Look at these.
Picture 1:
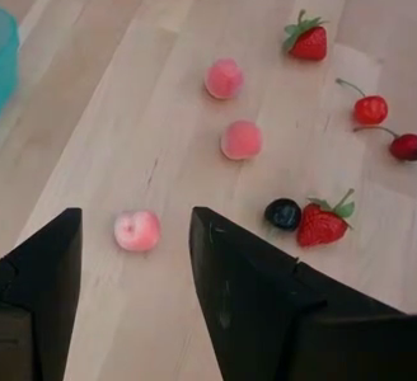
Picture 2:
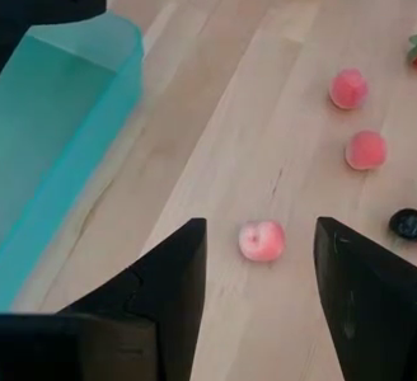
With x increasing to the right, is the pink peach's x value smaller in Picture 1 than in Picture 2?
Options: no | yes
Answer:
yes
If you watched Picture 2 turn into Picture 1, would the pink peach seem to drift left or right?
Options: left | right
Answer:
left
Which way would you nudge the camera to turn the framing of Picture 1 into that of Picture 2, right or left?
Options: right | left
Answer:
left
